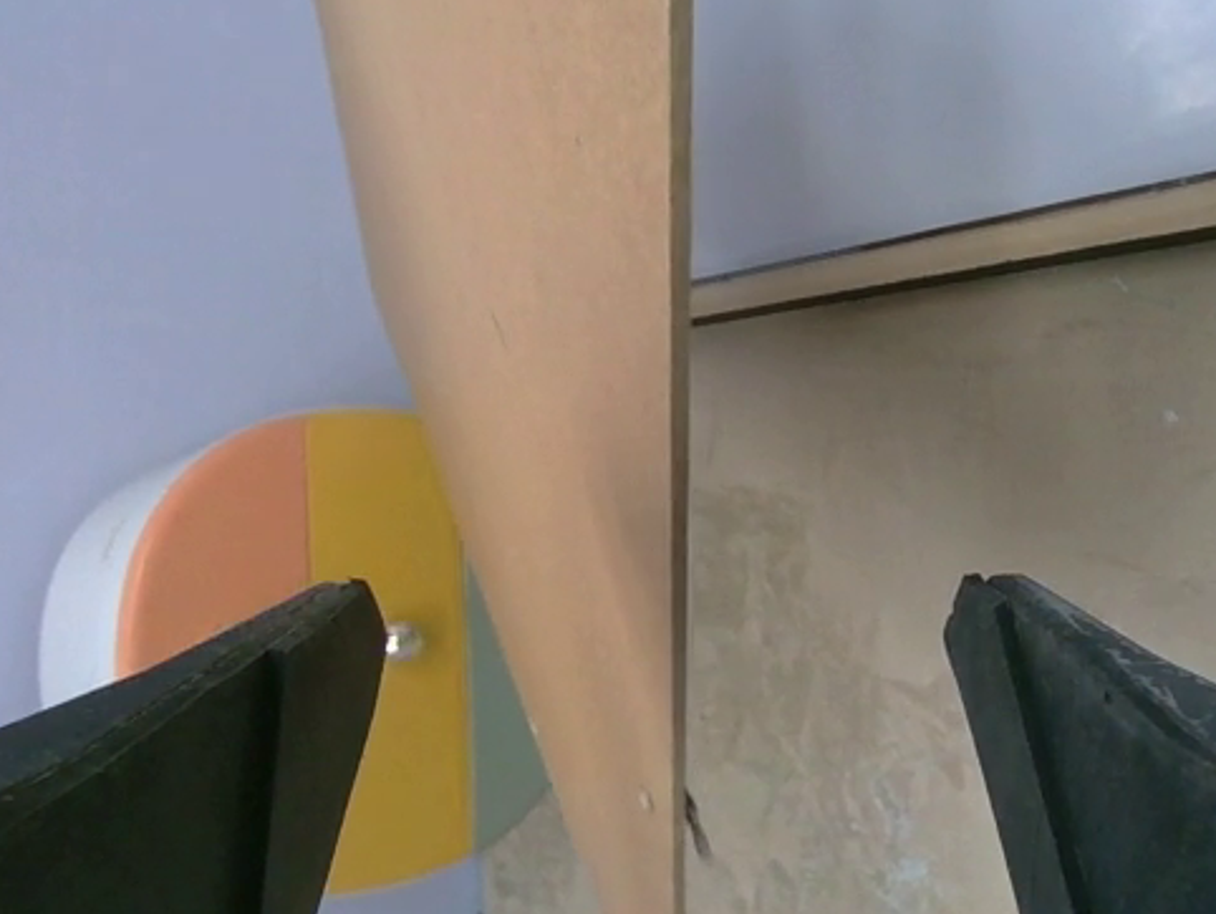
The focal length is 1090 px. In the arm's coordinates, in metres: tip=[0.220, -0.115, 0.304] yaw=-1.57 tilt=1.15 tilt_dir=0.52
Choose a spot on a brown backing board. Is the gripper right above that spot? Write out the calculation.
Brown backing board: at (523, 198)
Where the gripper would land: (675, 612)
Gap right in the picture ≈ -0.031 m
Gap up in the picture ≈ 0.063 m
Picture right, in the arm's axes = (cos(yaw), sin(yaw)) = (cos(-1.57), sin(-1.57)) = (0.001, -1.000)
Picture up, in the arm's axes = (-sin(yaw), cos(yaw)) = (1.000, 0.001)
Move = gap right × picture right + gap up × picture up = -0.031 × (0.001, -1.000) + 0.063 × (1.000, 0.001) = (0.063, 0.031) m
Target = tip + move = (0.220, -0.115) + (0.063, 0.031) = (0.283, -0.084) m
Length of the move = √(0.063² + 0.031²) = 0.070 m
Lined up (within 0.02 m)? 0.070 ≥ 0.02, so no
